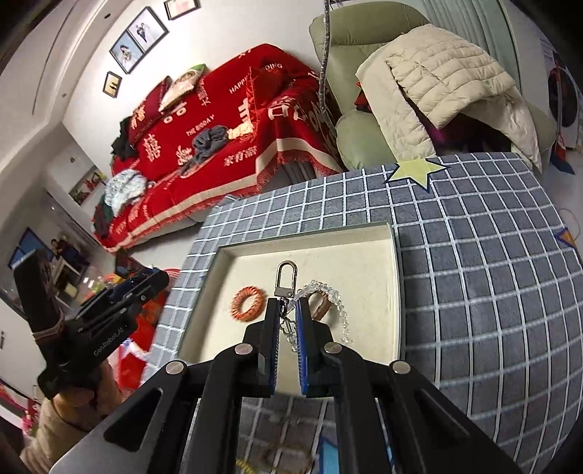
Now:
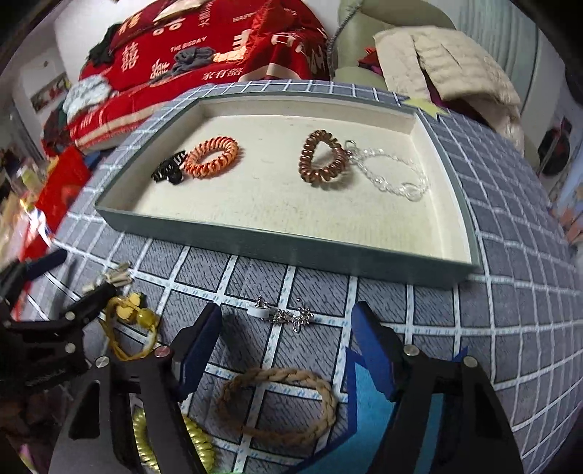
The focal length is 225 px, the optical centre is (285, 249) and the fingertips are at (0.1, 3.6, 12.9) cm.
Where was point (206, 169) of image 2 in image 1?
[246, 316]
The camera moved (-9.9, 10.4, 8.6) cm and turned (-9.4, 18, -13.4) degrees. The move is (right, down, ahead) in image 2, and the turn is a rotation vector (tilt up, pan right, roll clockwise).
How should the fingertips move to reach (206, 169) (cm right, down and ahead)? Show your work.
Same point in image 1: (246, 316)
Lens distortion: too large to triangulate
Depth ≈ 18.2 cm
Right of the camera ≈ -7.0 cm
Down from the camera ≈ -7.1 cm
Offset = (right, down, depth) - fingertips = (-7.0, -7.1, 18.2) - (0.1, 3.6, 12.9) = (-7.1, -10.7, 5.3) cm
Would the fingertips close on that exact spot? no
